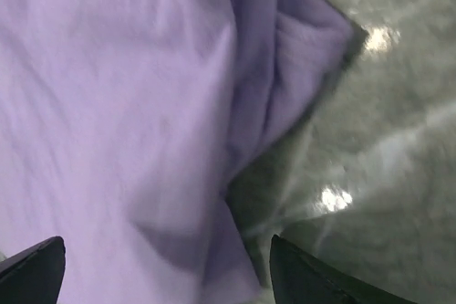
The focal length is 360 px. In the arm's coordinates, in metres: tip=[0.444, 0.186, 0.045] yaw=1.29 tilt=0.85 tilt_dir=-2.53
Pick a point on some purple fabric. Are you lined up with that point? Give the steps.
Purple fabric: at (109, 106)
Going straight down, the gripper lands at: (166, 245)
Error right in the image ≈ -0.038 m
Error up in the image ≈ 0.053 m
Image right, in the arm's axes = (cos(yaw), sin(yaw)) = (cos(1.29), sin(1.29)) = (0.277, 0.961)
Image up, in the arm's axes = (-sin(yaw), cos(yaw)) = (-0.961, 0.277)
Move = error right · image right + error up · image up = -0.038 · (0.277, 0.961) + 0.053 · (-0.961, 0.277) = (-0.061, -0.022) m
Target = tip + move = (0.444, 0.186) + (-0.061, -0.022) = (0.383, 0.164) m
Distance to move = √((-0.061)² + (-0.022)²) = 0.065 m
Lined up (within 0.02 m)? 0.065 ≥ 0.02, so no
